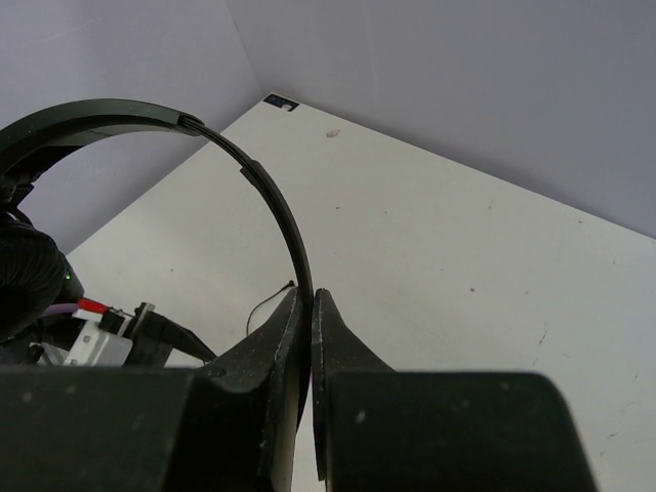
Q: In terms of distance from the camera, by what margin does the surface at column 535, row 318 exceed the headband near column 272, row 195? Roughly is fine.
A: Approx. 421mm.
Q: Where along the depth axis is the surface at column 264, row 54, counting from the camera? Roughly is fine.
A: Approx. 932mm.
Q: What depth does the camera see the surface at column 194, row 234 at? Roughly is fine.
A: Approx. 797mm.
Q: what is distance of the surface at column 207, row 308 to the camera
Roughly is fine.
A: Approx. 682mm.
